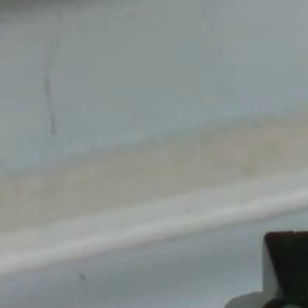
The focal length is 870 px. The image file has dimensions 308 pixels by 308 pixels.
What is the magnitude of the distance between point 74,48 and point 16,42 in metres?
0.029

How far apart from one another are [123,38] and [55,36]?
0.111 feet

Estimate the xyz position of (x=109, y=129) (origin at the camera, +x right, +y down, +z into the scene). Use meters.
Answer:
(-0.022, -0.012, 0.421)

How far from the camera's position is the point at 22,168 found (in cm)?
41.7

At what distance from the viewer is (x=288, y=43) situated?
42.8cm

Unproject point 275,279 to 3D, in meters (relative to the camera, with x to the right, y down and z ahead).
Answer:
(0.023, 0.024, 0.163)

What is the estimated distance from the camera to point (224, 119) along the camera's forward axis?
16.50 inches

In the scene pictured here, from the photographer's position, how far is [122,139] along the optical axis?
16.50 inches

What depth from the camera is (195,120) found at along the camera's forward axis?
1.377 ft

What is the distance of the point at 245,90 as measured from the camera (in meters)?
0.422

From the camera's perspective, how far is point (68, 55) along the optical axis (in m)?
0.432

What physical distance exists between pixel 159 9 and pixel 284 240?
10.70 inches

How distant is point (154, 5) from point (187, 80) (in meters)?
0.043

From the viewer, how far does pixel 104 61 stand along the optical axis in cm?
43.1
